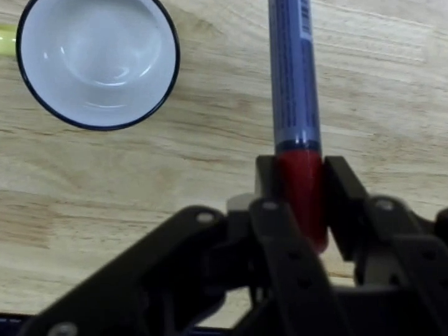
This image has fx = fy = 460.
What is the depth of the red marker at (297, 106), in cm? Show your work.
Real size: about 1.7 cm
Edge pixels: (272, 108), (317, 105)
Size in pixels = sqrt((317 - 272)^2 + (108 - 105)^2) = 45 px
Distance from the camera = focal length * real size / size in pixels = 460 * 1.7 / 45 = 17.4 cm
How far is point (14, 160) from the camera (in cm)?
37.5
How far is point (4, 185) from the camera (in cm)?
38.0
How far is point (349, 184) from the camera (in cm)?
14.4
